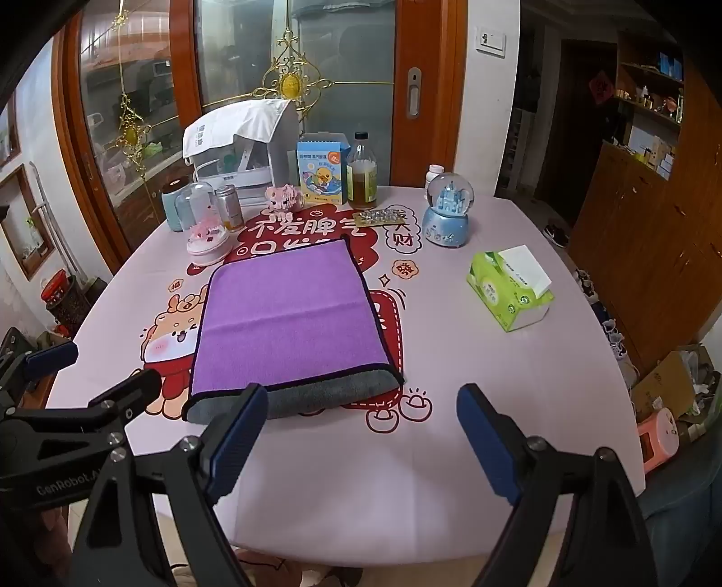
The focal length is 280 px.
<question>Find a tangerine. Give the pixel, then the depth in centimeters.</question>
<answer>not in this picture</answer>
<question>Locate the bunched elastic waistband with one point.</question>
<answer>not in this picture</answer>
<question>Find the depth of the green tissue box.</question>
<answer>38.1 centimetres</answer>
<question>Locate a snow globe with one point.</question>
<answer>(446, 212)</answer>
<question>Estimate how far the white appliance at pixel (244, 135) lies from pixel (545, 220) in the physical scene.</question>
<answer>284.4 centimetres</answer>
